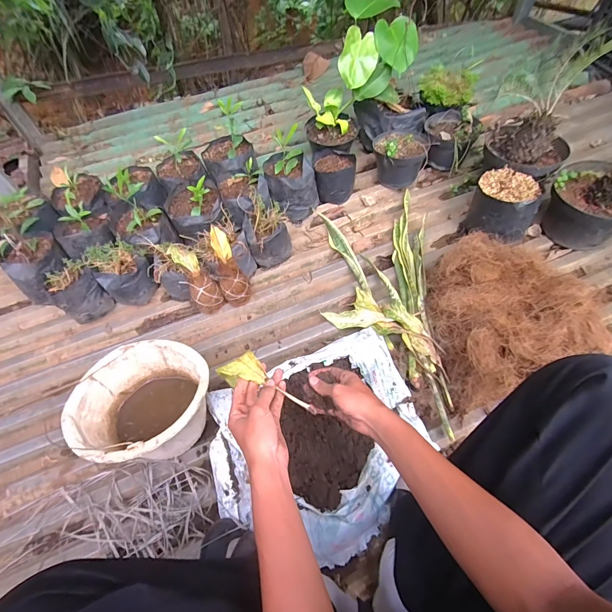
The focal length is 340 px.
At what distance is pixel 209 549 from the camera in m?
0.59

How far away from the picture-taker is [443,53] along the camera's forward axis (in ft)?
4.94

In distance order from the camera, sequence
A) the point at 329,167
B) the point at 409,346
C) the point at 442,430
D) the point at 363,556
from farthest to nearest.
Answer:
1. the point at 329,167
2. the point at 409,346
3. the point at 442,430
4. the point at 363,556

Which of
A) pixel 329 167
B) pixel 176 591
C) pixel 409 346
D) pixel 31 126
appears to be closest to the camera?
pixel 176 591

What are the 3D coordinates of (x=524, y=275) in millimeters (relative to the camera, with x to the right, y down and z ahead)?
(481, -68, 750)

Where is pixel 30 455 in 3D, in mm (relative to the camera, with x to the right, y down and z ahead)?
(-606, 328, 749)

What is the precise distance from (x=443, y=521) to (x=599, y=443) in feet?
0.57

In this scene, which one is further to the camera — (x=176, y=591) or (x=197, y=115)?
(x=197, y=115)

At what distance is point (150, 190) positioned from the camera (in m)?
0.97

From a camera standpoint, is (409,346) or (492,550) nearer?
(492,550)

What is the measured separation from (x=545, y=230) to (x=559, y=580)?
35.16 inches

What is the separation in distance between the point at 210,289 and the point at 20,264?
1.599ft

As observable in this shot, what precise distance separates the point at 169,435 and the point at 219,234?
1.523 ft

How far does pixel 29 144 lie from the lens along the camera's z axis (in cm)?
138.5

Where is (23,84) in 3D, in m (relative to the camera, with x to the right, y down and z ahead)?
(-1.007, -0.791, 1.216)

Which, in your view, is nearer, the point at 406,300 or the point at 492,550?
the point at 492,550

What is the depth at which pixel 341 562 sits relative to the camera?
0.57m

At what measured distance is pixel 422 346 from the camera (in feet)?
2.52

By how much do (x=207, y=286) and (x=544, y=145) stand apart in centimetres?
96.7

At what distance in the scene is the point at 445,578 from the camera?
1.604ft

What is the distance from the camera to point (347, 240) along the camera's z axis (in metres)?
0.98

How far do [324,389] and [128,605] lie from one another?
0.33 metres

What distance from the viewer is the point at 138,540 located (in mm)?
627
